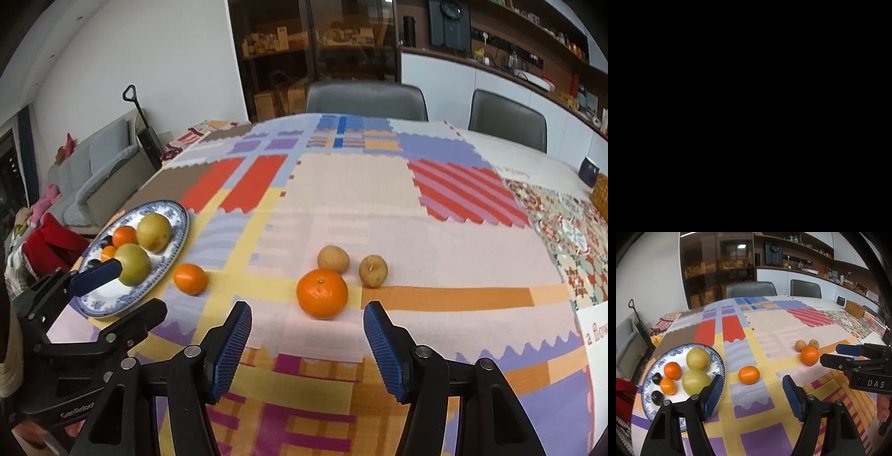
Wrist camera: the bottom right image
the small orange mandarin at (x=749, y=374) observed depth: 16.2 centimetres
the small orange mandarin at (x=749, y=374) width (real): 3.6 centimetres
